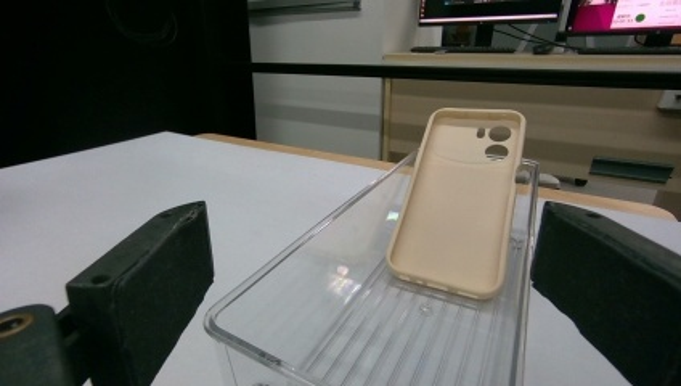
Question: The beige phone case — depth? I need it in mm.
Answer: about 268 mm

Question: Determine whether the beige phone case is wider than 61 mm.
Answer: yes

